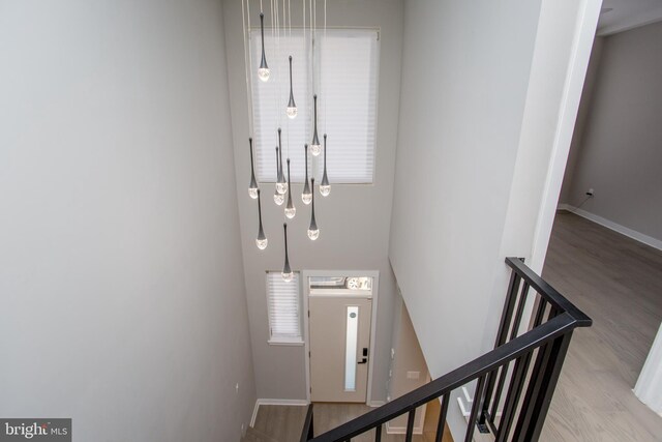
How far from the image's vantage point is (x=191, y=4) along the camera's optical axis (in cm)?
287

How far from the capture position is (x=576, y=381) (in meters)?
1.95

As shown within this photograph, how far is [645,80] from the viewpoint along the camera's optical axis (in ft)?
12.5

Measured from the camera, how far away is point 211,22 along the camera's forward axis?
132 inches

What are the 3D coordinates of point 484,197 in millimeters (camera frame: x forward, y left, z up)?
(1772, -820, 127)

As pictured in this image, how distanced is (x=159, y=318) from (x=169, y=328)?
7.3 inches

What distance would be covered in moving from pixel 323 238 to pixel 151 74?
2876 mm

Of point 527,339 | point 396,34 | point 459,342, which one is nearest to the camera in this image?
point 527,339

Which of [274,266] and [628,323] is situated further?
[274,266]

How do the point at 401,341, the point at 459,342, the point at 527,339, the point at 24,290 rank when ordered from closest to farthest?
1. the point at 527,339
2. the point at 24,290
3. the point at 459,342
4. the point at 401,341

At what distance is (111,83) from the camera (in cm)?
182

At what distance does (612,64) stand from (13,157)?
598 centimetres

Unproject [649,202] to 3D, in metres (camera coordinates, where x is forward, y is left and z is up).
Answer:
(3.70, -3.54, 0.21)

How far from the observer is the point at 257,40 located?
3.87 meters

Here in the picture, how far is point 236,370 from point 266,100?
344cm

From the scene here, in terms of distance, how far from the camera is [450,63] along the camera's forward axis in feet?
7.54

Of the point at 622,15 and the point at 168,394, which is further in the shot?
the point at 622,15

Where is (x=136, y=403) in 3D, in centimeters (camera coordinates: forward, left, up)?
(210, 123, -115)

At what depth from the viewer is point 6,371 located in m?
1.27

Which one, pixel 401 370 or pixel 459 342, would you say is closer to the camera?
pixel 459 342

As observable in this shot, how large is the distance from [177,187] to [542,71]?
2457 millimetres

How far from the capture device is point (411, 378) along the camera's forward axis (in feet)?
15.6

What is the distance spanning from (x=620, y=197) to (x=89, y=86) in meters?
5.30
